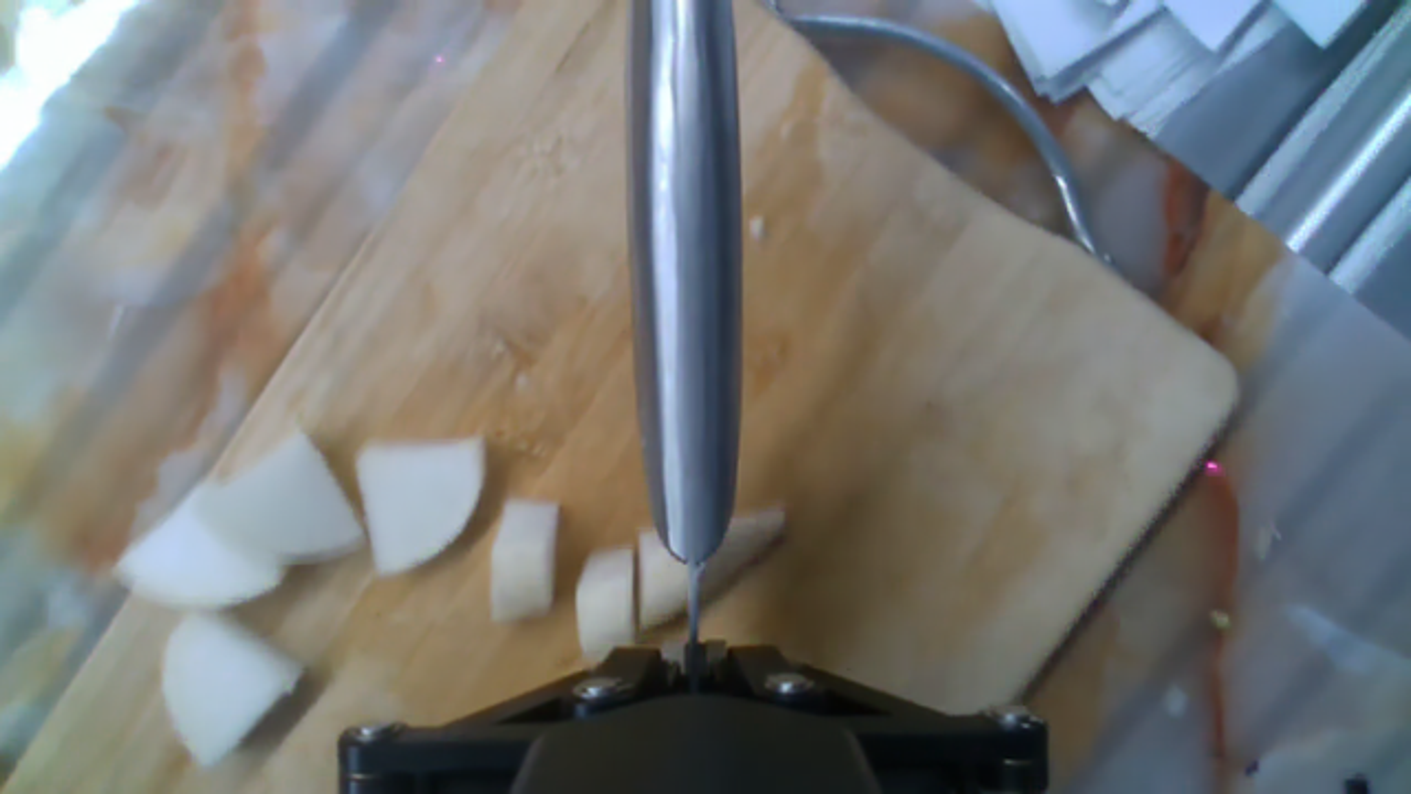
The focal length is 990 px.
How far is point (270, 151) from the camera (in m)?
0.294
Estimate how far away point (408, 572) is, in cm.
29.5
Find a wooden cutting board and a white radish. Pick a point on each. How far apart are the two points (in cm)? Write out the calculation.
Wooden cutting board: at (986, 406), depth ≈ 29.6 cm
White radish: at (419, 477), depth ≈ 28.5 cm
Gap across the image ≈ 16.6 cm
Depth gap = 29.6 - 28.5 = 1.1 cm
Total distance = √(gap across the image² + depth gap²) = √(16.6² + 1.1²) = 16.6 cm
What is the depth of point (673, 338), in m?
0.148
